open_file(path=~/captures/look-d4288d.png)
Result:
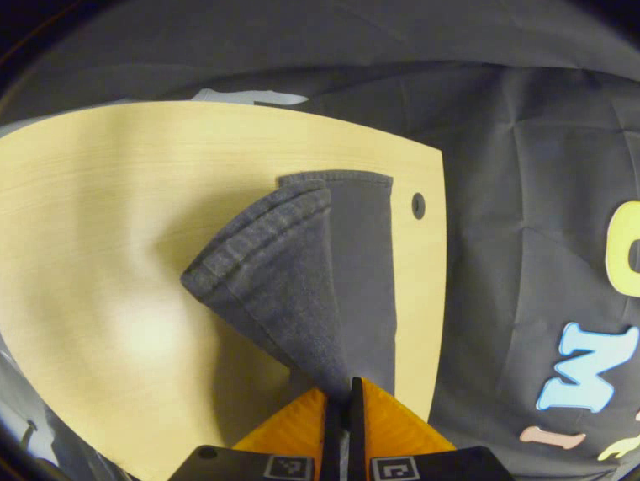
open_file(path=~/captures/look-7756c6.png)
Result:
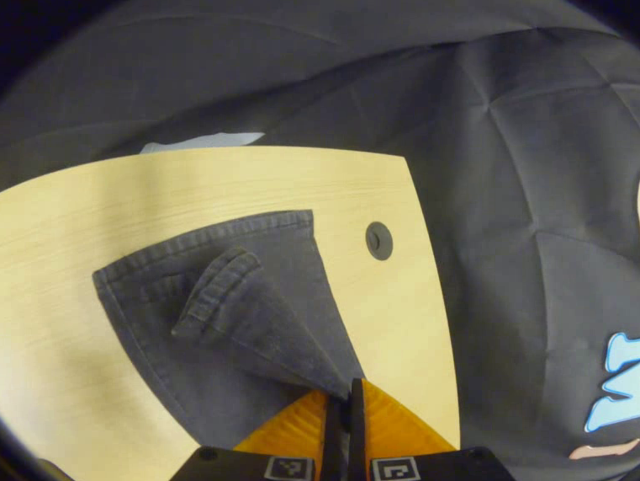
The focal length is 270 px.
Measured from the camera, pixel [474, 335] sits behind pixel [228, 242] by 14 inches.
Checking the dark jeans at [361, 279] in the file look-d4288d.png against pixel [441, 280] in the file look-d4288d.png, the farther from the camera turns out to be pixel [441, 280] in the file look-d4288d.png.
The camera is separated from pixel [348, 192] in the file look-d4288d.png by 16 inches.
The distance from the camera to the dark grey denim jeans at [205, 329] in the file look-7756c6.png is 8 inches.
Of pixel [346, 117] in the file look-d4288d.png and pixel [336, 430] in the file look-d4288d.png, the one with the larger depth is pixel [346, 117] in the file look-d4288d.png.
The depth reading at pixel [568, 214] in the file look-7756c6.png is 17 inches.
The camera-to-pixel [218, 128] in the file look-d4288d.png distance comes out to 11 inches.
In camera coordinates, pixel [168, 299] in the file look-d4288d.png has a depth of 10 inches.
